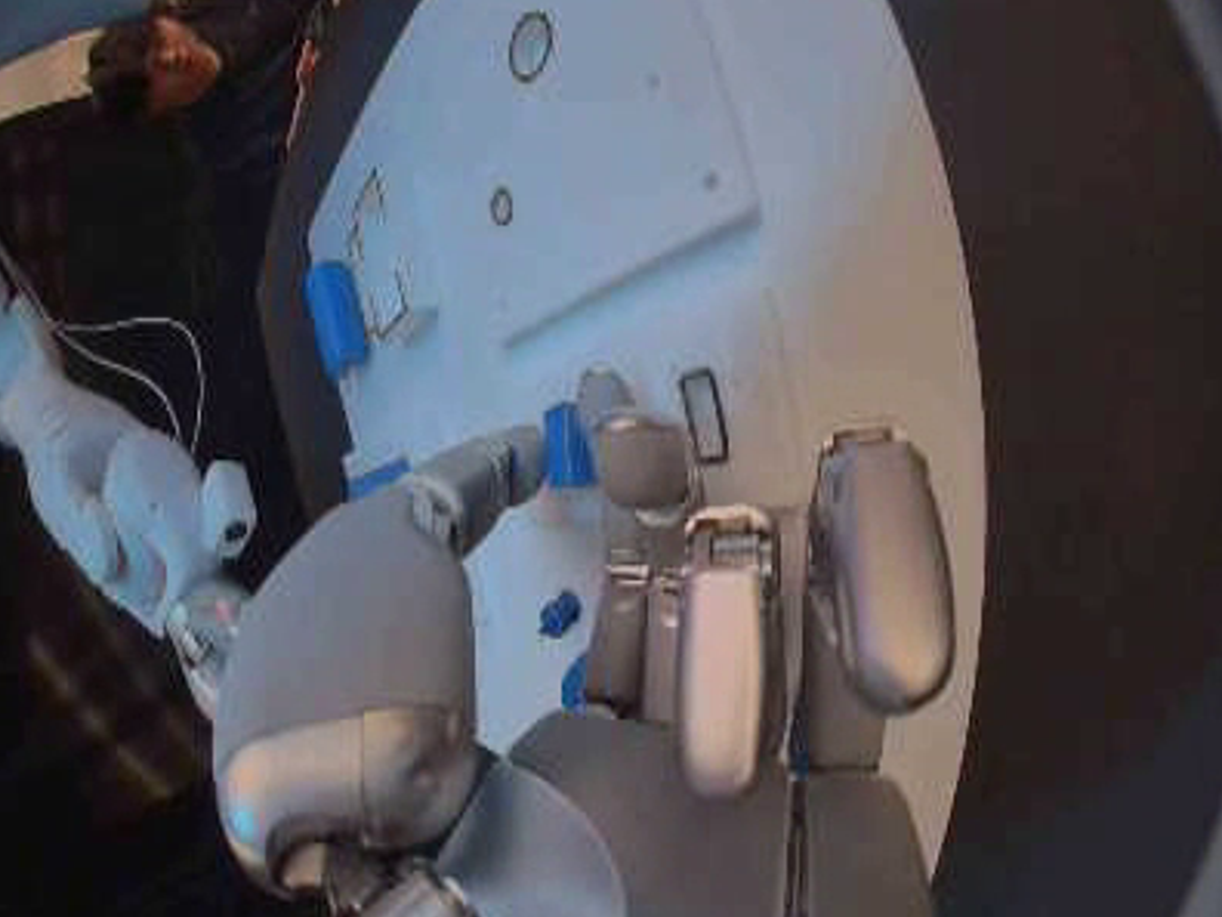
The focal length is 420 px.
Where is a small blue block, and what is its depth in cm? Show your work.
Pixel: (331, 301)
Edge pixels: (322, 260), (348, 365)
Size in pixels = √((348 - 322)² + (365 - 260)²) = 108 px
Real size ≈ 6.4 cm
Depth = focal length · real size / size in pixels = 420 · 6.4 / 108 = 24.9 cm
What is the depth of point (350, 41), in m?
0.213
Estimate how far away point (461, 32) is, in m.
0.145
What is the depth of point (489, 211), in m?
0.158
